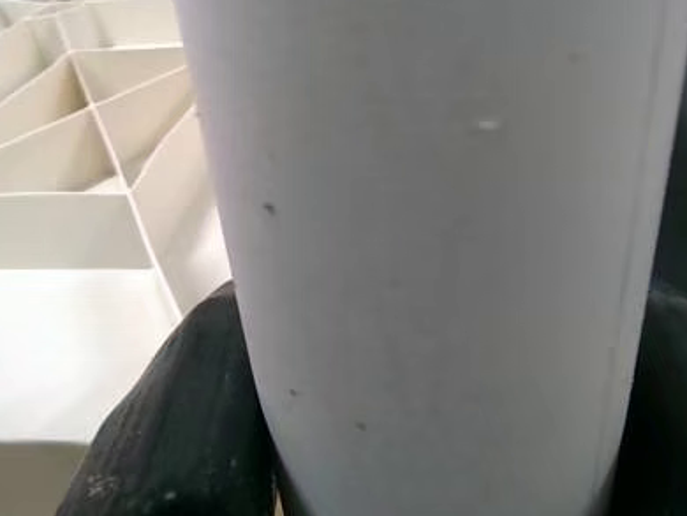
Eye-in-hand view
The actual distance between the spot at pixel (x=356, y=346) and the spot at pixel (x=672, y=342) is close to 0.031 meters.
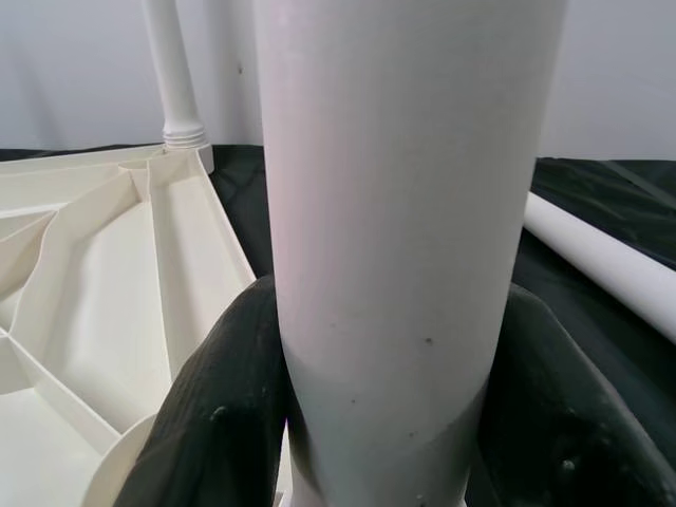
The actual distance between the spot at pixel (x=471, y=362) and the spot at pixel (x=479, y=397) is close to 0.009 meters.
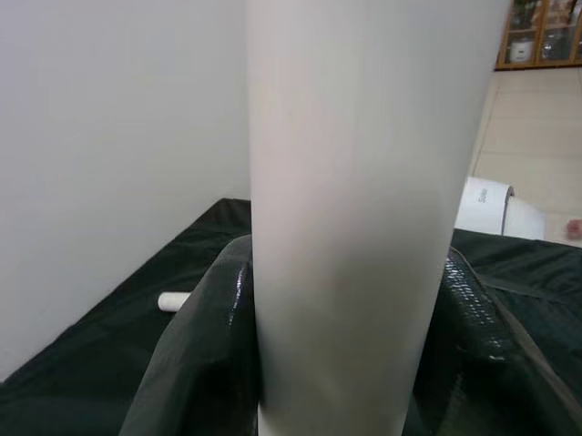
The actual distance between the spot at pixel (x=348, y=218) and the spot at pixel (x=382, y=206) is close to 0.005 meters.
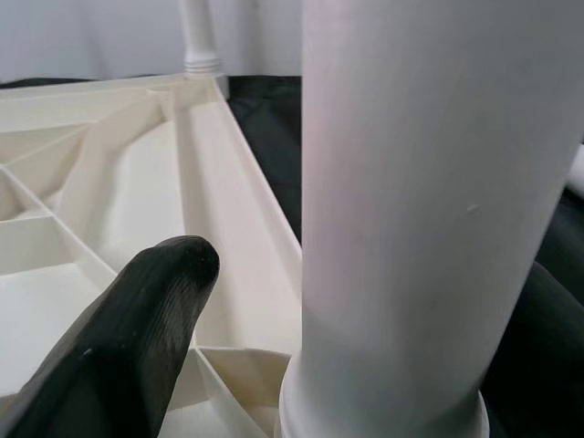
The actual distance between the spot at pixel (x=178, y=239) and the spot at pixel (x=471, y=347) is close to 0.067 meters.
